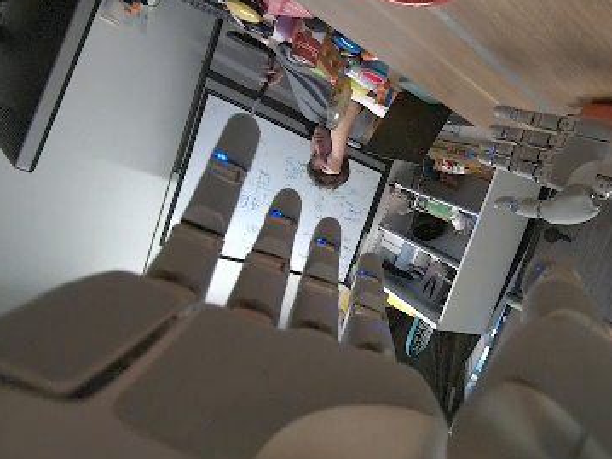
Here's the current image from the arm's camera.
The camera sees the spot at (150,144) at a depth of 229 cm.
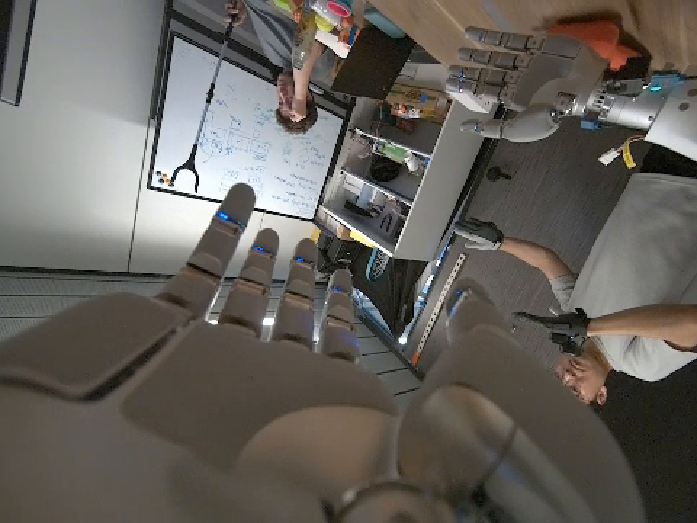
The camera sees the spot at (154,134) at a depth of 184 cm.
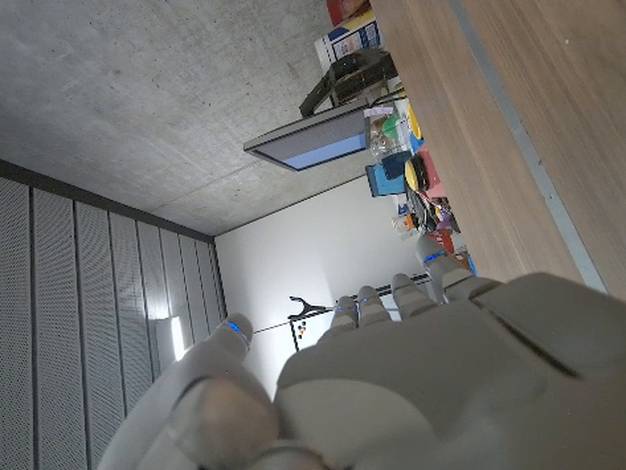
The camera sees the spot at (478,270) at a depth of 46 cm.
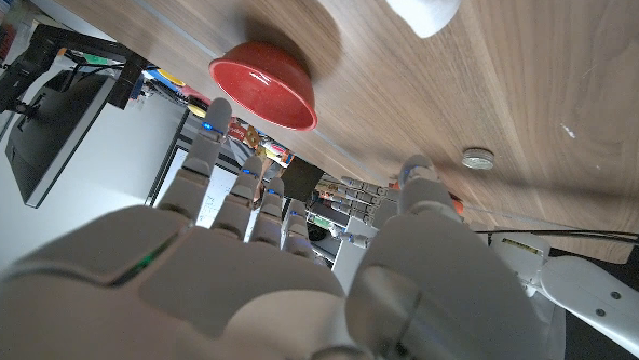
The camera sees the spot at (266,10) at a depth of 26 cm.
